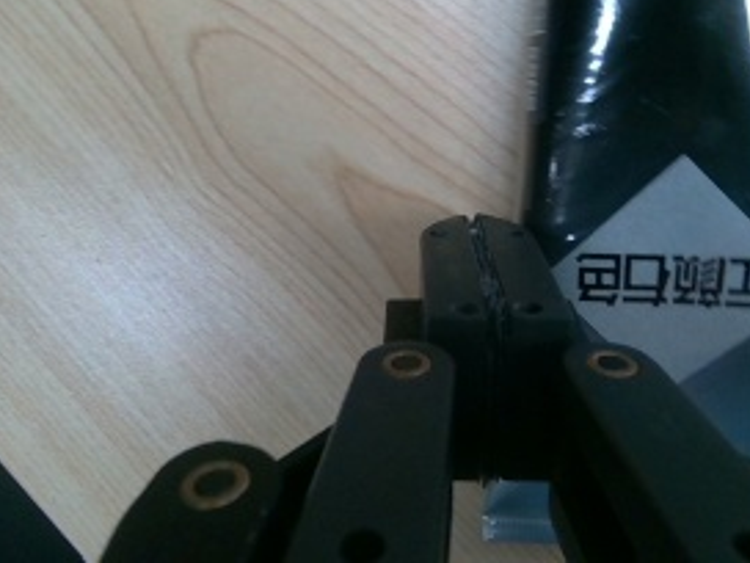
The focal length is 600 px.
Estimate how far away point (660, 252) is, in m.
0.084
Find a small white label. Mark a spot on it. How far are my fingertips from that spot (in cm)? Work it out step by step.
Where the fingertips would meet: at (468, 266), depth ≈ 11.2 cm
Small white label: at (679, 280), depth ≈ 8.4 cm
Forward = object depth − fingertip depth = 8.4 − 11.2 = -2.8 cm
Right of the fingertips ≈ 2.7 cm
Down from the fingertips ≈ 0.0 cm
Distance = √(forward² + right² + down²) = √((-2.8)² + 2.7² + 0.0²) = 3.9 cm
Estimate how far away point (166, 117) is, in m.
0.128
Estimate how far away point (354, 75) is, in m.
0.122
